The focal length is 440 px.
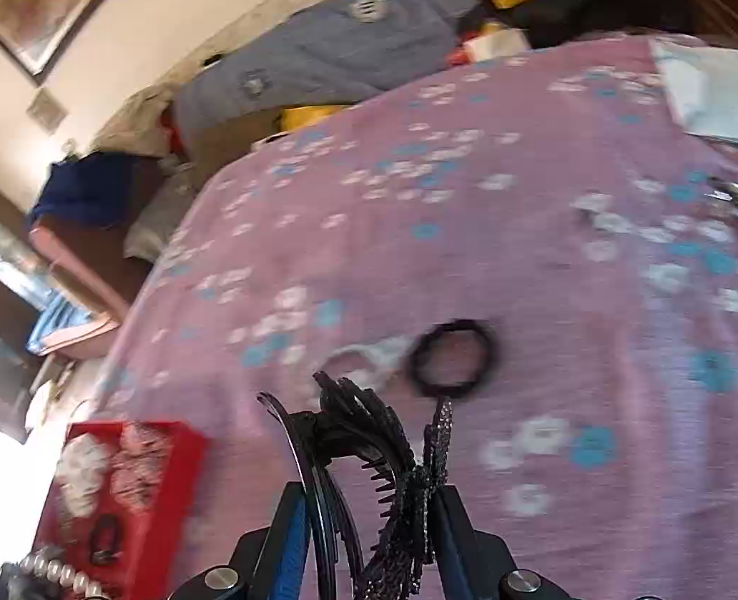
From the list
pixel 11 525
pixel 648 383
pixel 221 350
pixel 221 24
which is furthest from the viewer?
pixel 11 525

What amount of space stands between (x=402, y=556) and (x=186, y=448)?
25.7 cm

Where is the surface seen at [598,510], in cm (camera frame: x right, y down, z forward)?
(11.1, 9.5, 17.0)

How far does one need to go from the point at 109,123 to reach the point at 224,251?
183.2 cm

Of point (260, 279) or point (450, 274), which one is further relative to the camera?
point (260, 279)

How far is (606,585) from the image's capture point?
0.145m

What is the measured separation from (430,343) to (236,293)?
0.252 meters

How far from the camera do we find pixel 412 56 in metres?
1.358

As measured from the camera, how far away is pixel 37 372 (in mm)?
2832

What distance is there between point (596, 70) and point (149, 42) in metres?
2.207

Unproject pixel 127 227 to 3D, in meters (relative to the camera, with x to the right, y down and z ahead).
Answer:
(-1.075, -0.371, 1.760)

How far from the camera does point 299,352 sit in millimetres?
343

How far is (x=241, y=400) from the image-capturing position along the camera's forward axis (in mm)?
341

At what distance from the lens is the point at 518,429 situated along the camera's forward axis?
219mm

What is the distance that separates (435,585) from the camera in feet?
0.602

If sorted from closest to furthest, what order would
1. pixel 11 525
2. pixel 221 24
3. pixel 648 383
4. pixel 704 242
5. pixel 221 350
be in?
pixel 648 383
pixel 704 242
pixel 221 350
pixel 221 24
pixel 11 525

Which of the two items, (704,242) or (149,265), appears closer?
(704,242)

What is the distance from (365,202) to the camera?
437 mm

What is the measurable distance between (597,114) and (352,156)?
288 millimetres

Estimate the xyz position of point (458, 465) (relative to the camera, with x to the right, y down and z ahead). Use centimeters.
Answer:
(4.9, 8.9, 22.2)

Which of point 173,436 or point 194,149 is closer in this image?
point 173,436

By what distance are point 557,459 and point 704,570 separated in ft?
0.321

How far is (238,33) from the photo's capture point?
1.700m
